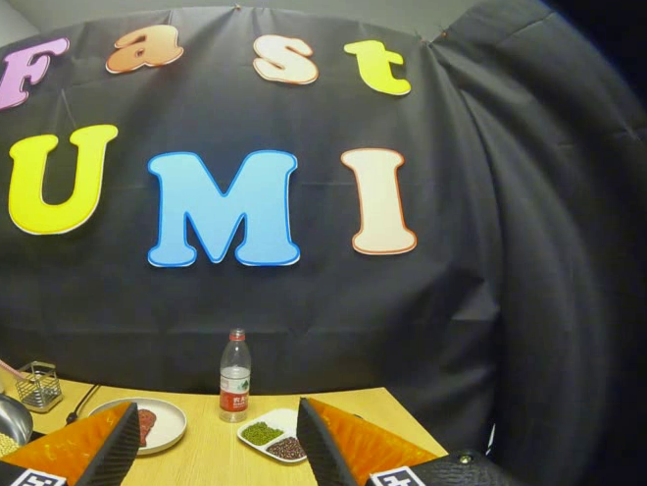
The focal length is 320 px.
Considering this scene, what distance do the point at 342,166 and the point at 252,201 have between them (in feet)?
0.81

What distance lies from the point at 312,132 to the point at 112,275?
63.0 centimetres

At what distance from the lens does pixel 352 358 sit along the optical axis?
2.359 feet

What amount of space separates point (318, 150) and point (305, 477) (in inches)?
30.27

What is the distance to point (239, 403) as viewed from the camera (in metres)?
0.53

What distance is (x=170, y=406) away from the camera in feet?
1.65

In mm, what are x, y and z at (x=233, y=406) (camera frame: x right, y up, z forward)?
(-156, -366, 524)

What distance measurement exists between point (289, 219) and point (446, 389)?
653mm

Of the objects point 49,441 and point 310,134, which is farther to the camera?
point 310,134

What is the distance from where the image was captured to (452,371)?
73.2cm

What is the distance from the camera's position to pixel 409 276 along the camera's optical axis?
759 millimetres

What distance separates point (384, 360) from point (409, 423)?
20.7 centimetres

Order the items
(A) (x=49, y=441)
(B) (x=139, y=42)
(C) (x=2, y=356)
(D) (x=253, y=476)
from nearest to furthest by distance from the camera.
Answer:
(A) (x=49, y=441)
(D) (x=253, y=476)
(C) (x=2, y=356)
(B) (x=139, y=42)

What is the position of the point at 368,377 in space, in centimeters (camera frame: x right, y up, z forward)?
(13.4, -36.8, 72.4)

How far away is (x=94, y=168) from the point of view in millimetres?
591

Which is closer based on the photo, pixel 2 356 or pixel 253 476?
pixel 253 476

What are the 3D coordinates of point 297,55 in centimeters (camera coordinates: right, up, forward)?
(-1.7, 63.1, 78.7)

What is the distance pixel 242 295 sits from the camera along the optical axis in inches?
26.55

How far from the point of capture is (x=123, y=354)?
581 millimetres

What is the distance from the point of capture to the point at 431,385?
28.95 inches

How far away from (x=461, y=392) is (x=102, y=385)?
953 mm

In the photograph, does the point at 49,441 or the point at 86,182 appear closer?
the point at 49,441

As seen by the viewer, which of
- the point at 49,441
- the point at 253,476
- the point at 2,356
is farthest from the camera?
the point at 2,356
